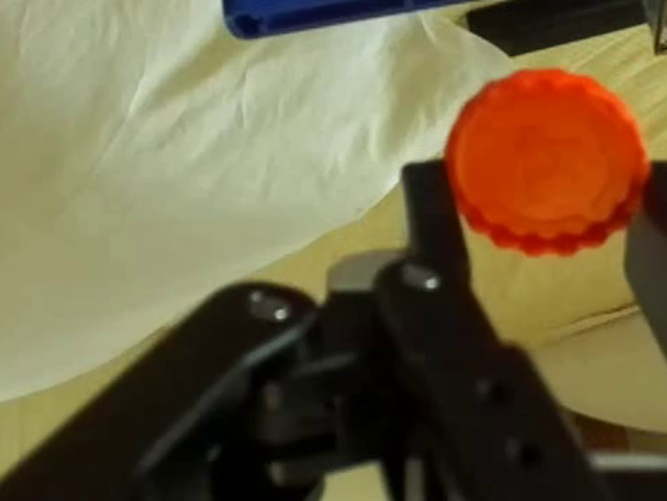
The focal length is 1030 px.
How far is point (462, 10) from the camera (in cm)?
74.3
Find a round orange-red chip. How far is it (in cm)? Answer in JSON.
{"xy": [548, 169], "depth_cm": 15.7}
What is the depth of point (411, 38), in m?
0.66
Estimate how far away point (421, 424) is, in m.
0.10
